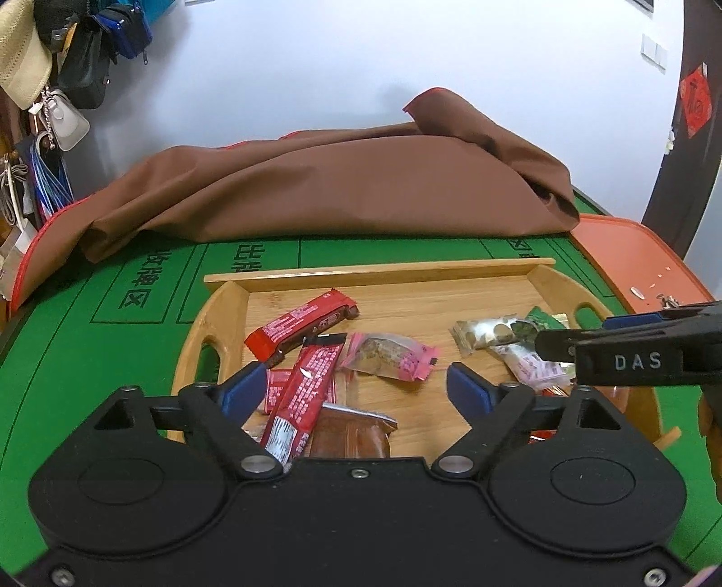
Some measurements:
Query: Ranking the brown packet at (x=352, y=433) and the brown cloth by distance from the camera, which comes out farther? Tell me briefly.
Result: The brown cloth, by depth.
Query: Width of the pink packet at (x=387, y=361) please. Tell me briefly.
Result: 3.0 cm
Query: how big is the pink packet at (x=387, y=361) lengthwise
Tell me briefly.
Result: Roughly 6.3 cm at its longest.
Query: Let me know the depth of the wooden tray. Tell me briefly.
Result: Around 31.1 cm.
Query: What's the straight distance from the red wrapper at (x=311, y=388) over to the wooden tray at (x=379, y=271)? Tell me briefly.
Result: About 14.1 cm.
